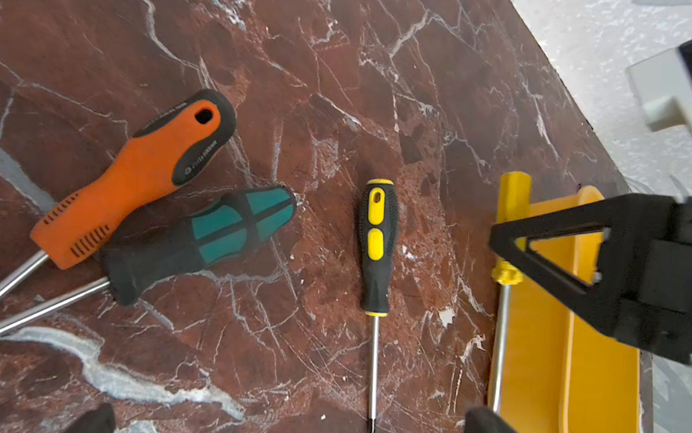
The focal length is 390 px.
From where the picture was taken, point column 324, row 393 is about 24cm away.
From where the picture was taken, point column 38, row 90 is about 15cm away.
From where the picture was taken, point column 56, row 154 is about 15cm away.
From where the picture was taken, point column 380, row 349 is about 28cm away.
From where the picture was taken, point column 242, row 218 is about 18cm away.
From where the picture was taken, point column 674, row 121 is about 22cm away.
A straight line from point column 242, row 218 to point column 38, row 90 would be 10cm long.
